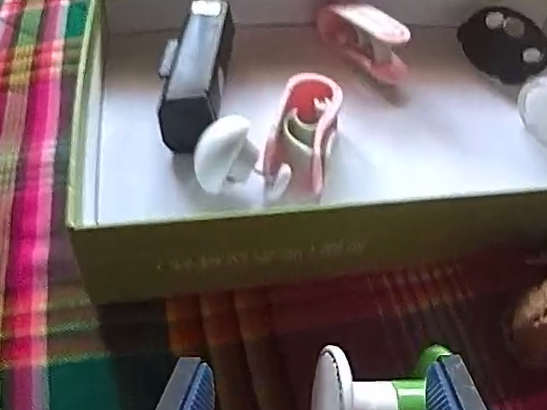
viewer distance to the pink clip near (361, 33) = 23.1 cm
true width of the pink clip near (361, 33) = 2.6 cm
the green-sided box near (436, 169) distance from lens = 21.1 cm
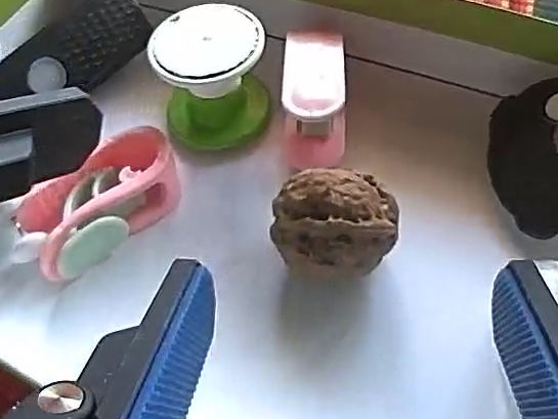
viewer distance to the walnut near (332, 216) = 14.7 cm
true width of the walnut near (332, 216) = 3.0 cm
